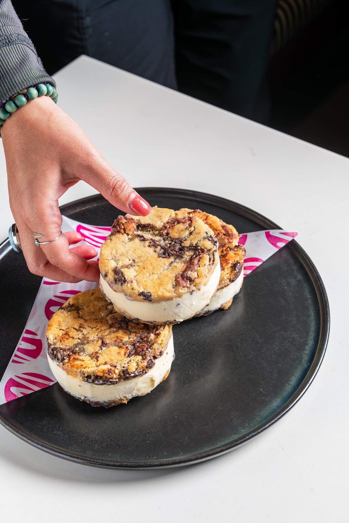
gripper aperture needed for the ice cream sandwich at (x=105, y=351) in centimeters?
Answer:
The real width of the ice cream sandwich at (x=105, y=351) is roughly 9.0 centimeters.
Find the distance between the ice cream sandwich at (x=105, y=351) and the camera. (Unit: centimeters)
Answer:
From the viewpoint of this photo, the ice cream sandwich at (x=105, y=351) is 50.2 centimeters away.
